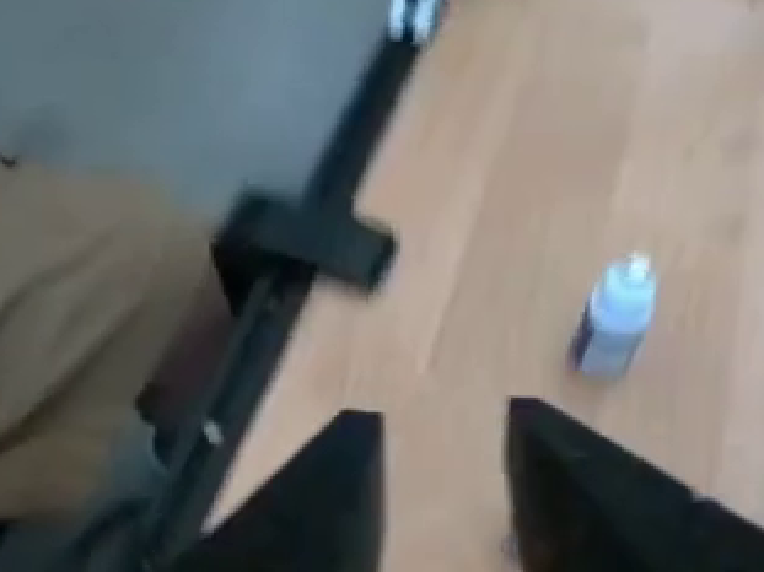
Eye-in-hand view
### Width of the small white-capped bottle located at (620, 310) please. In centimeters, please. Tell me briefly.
About 1.7 centimetres across.

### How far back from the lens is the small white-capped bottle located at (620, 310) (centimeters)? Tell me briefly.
It's roughly 22.7 centimetres from the lens.

